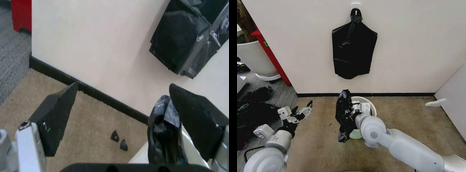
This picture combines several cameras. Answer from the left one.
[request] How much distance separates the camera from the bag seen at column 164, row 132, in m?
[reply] 0.305
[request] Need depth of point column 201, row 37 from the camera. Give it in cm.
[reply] 35.8
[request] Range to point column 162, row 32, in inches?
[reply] 15.3
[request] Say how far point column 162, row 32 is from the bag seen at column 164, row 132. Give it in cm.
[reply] 24.4
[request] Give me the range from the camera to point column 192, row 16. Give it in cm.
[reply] 34.5
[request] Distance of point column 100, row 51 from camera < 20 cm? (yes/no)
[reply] No
